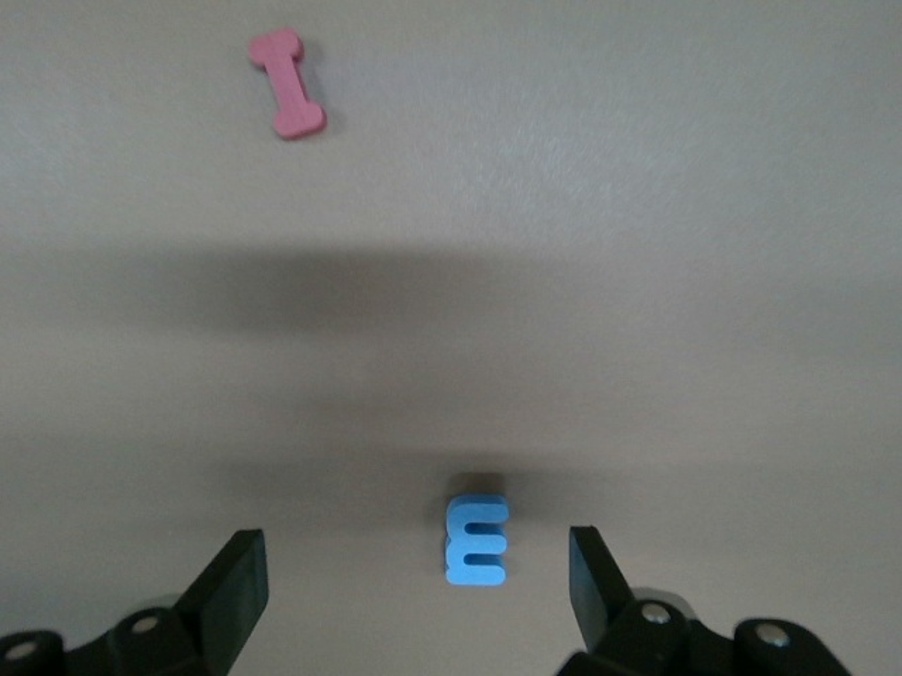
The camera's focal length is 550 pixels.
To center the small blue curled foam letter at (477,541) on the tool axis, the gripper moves 2.0 centimeters right and 2.3 centimeters down.
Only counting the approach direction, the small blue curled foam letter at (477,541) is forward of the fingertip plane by 4.3 centimeters.
